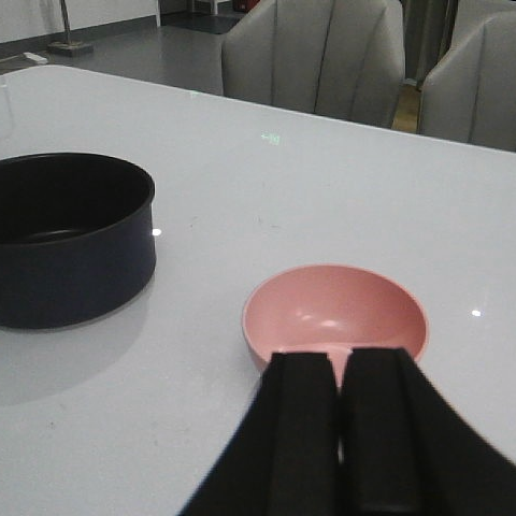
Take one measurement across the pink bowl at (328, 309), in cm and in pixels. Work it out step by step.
True size ~ 13.7 cm
Opposite edges: (244, 307), (425, 340)
Size in pixels = sqrt((425 - 244)**2 + (340 - 307)**2) = 184 px
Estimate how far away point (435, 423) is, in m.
0.087
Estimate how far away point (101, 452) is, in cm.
34.3
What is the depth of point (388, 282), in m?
0.430
